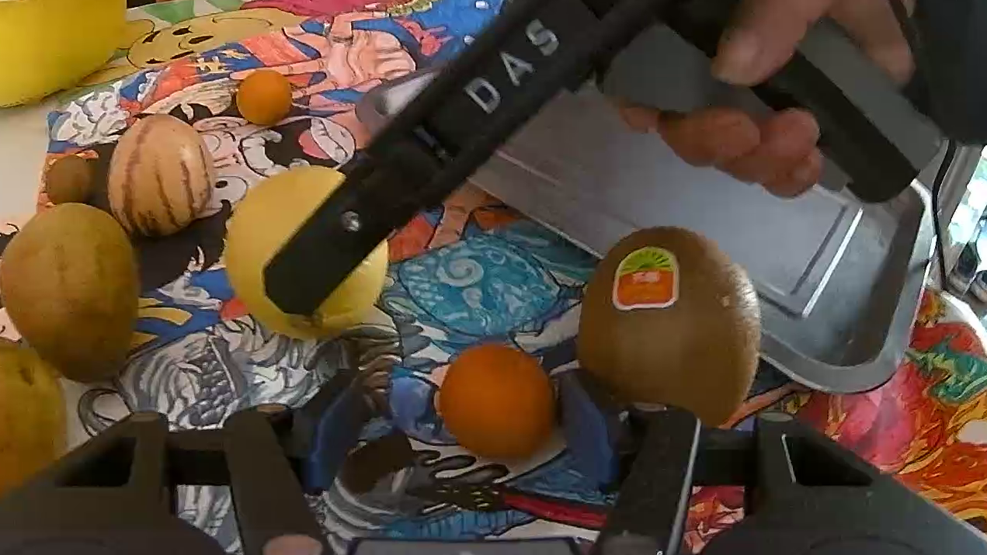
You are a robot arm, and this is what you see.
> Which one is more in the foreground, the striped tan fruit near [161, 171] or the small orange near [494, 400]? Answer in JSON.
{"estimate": "small orange"}
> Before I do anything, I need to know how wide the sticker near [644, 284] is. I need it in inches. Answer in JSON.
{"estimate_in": 0.7}
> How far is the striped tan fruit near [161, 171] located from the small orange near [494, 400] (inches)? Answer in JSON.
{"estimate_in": 6.6}
